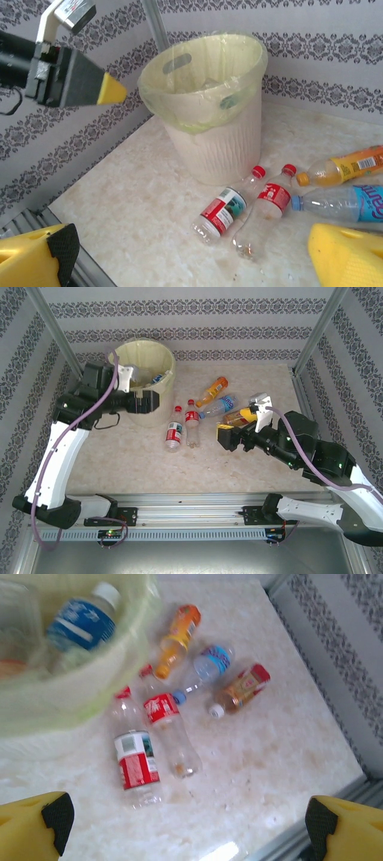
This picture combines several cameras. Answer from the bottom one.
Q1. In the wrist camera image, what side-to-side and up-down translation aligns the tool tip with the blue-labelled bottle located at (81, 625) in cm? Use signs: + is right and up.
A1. -10.9, 5.4

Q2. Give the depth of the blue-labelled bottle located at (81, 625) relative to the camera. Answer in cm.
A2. 23.4

